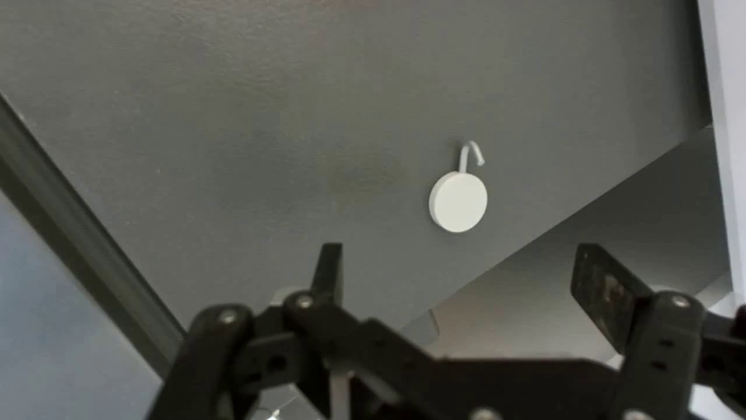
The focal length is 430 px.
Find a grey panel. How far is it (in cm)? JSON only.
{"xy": [262, 146], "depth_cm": 19.5}
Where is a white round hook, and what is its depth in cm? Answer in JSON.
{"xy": [458, 202], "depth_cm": 23.3}
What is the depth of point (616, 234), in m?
0.30
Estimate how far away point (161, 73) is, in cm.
17.3
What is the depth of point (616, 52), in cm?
25.3
